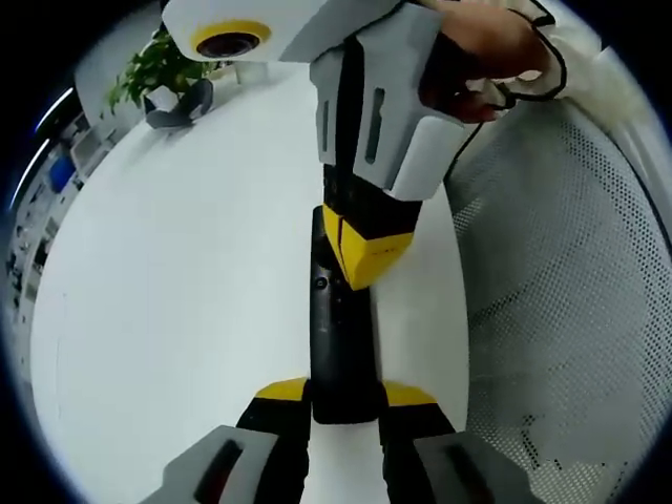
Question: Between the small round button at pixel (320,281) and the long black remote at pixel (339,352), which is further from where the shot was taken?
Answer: the small round button

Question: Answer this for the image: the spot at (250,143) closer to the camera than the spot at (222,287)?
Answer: no

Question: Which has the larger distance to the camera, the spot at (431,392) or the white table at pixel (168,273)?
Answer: the white table at pixel (168,273)

